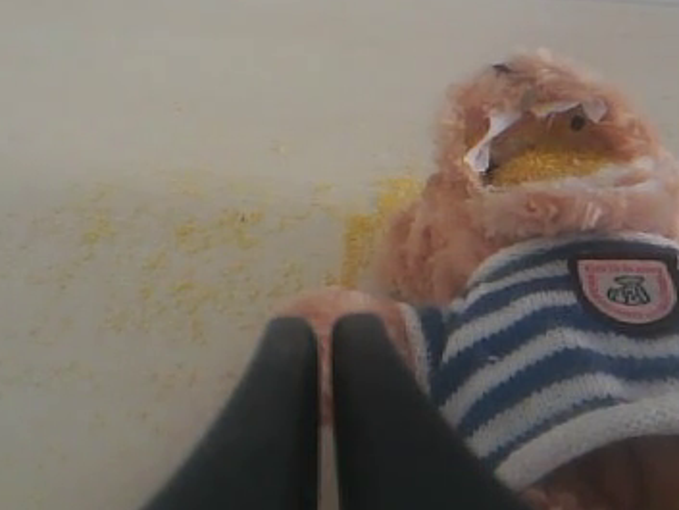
Checking: how far is the surface at [668, 127] from the surface at [668, 133]?
Just about 5 millimeters.
So how far away from us is the surface at [266, 228] in this picture?
Estimated at 432 millimeters.
How far does the camera sit from the teddy bear at pixel [612, 355]? Answer 'can't see it' if you can't see it.
The teddy bear at pixel [612, 355] sits about 267 millimeters away.
